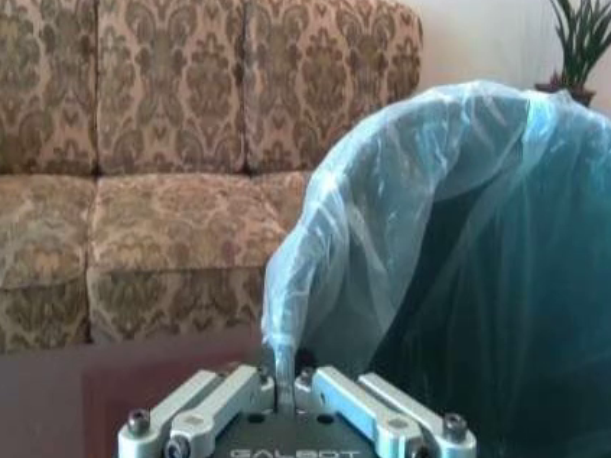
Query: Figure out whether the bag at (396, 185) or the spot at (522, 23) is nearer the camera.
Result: the bag at (396, 185)
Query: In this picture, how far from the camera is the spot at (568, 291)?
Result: 31.0 cm
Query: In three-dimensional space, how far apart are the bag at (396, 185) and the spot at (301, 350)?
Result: 9.0 cm
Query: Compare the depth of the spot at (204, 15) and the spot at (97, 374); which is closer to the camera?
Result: the spot at (97, 374)
